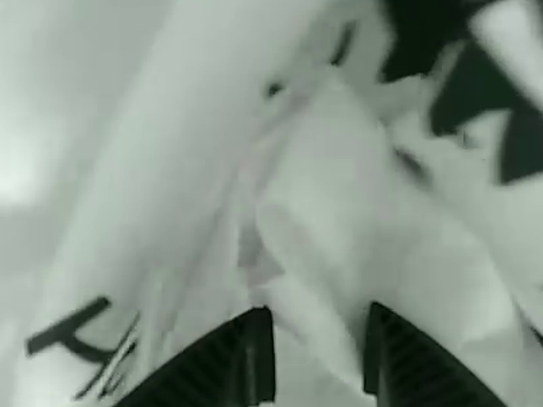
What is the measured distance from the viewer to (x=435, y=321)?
0.391 feet

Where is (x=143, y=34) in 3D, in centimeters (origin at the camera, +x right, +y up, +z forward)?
(-2.4, 3.1, 11.6)

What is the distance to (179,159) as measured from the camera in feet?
0.421

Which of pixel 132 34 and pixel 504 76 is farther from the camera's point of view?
pixel 132 34

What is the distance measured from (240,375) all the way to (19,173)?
6.2 centimetres

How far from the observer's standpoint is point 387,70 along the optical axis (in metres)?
0.113

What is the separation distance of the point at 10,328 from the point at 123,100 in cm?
6.7

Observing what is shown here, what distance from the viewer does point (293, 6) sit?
0.113 meters

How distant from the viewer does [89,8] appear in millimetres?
114

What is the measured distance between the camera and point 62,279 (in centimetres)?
14.3

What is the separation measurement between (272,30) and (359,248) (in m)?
0.045

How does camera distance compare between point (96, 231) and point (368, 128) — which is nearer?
point (368, 128)

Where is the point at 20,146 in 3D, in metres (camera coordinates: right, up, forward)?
(-0.050, 0.011, 0.128)

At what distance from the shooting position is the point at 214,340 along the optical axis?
0.380 ft

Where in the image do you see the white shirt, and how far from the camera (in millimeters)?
(152, 103), 122 millimeters

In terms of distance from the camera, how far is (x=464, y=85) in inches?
3.51

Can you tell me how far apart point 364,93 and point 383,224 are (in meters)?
0.025
